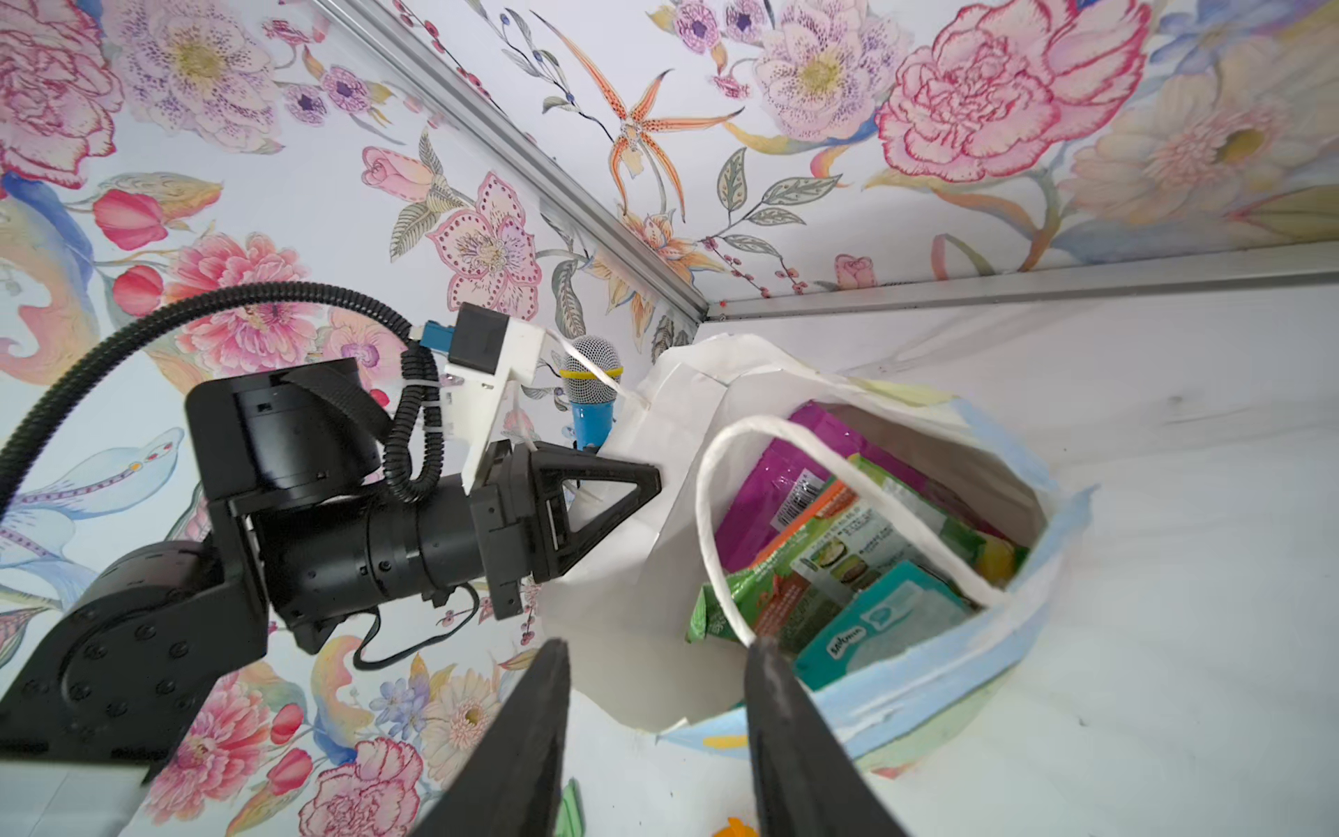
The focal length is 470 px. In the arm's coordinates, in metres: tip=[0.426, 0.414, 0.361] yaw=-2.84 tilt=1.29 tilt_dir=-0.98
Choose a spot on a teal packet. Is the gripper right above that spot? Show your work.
Teal packet: at (883, 615)
Going straight down, the gripper lands at: (1043, 765)
Error right in the picture ≈ -0.009 m
Error up in the picture ≈ 0.047 m
Picture right, in the arm's axes = (cos(yaw), sin(yaw)) = (cos(-2.84), sin(-2.84)) = (-0.955, -0.297)
Picture up, in the arm's axes = (-sin(yaw), cos(yaw)) = (0.297, -0.955)
Move = error right × picture right + error up × picture up = -0.009 × (-0.955, -0.297) + 0.047 × (0.297, -0.955) = (0.023, -0.042) m
Goal = tip + move = (0.426, 0.414) + (0.023, -0.042) = (0.449, 0.372) m
Length of the move = √(0.023² + (-0.042)²) = 0.048 m
Lined up (within 0.02 m)? 0.048 ≥ 0.02, so no
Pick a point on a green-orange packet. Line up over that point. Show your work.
Green-orange packet: at (817, 552)
Going straight down, the gripper lands at: (1043, 765)
Error right in the picture ≈ -0.026 m
Error up in the picture ≈ 0.075 m
Picture right, in the arm's axes = (cos(yaw), sin(yaw)) = (cos(-2.84), sin(-2.84)) = (-0.955, -0.297)
Picture up, in the arm's axes = (-sin(yaw), cos(yaw)) = (0.297, -0.955)
Move = error right × picture right + error up × picture up = -0.026 × (-0.955, -0.297) + 0.075 × (0.297, -0.955) = (0.047, -0.064) m
Goal = tip + move = (0.426, 0.414) + (0.047, -0.064) = (0.473, 0.350) m
Length of the move = √(0.047² + (-0.064)²) = 0.079 m
Lined up already (within 0.02 m)? 0.079 ≥ 0.02, so no
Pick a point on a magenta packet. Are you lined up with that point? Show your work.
Magenta packet: at (768, 486)
Going straight down, the gripper lands at: (1043, 765)
Error right in the picture ≈ -0.070 m
Error up in the picture ≈ 0.149 m
Picture right, in the arm's axes = (cos(yaw), sin(yaw)) = (cos(-2.84), sin(-2.84)) = (-0.955, -0.297)
Picture up, in the arm's axes = (-sin(yaw), cos(yaw)) = (0.297, -0.955)
Move = error right × picture right + error up × picture up = -0.070 × (-0.955, -0.297) + 0.149 × (0.297, -0.955) = (0.111, -0.122) m
Goal = tip + move = (0.426, 0.414) + (0.111, -0.122) = (0.537, 0.292) m
Length of the move = √(0.111² + (-0.122)²) = 0.165 m
Lined up (within 0.02 m)? 0.165 ≥ 0.02, so no
